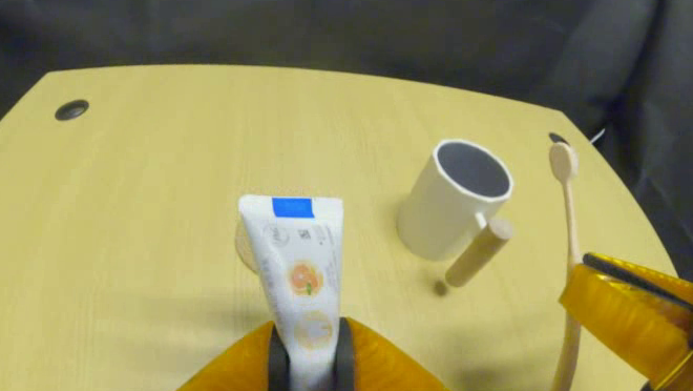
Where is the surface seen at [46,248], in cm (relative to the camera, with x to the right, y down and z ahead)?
(-30.6, 6.8, 24.0)

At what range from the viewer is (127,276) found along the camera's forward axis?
0.831 feet

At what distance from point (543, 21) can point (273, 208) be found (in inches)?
34.75

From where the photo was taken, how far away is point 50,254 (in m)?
0.24

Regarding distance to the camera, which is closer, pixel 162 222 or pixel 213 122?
pixel 162 222

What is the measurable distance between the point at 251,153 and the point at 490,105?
0.55m

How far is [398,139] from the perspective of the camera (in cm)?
50.1

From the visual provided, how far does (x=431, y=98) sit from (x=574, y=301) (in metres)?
0.58

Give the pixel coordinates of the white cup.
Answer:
[453,199]

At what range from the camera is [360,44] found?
25.87 inches

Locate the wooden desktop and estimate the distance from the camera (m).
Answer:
(80, 262), 0.246 m

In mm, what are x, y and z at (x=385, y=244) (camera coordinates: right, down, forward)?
(42, 58, 349)

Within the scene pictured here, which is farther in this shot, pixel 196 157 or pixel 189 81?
pixel 189 81

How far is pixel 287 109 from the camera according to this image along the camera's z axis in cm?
50.4

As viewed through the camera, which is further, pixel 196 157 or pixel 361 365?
pixel 196 157

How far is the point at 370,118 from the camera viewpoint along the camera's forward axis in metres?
0.53

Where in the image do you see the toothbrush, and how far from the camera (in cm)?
(573,230), 16.9 cm

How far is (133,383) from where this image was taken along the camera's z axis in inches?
7.38

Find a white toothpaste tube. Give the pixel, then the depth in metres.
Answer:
(300, 272), 0.100 metres

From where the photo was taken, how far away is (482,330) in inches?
11.39

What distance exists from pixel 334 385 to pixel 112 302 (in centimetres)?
24.2
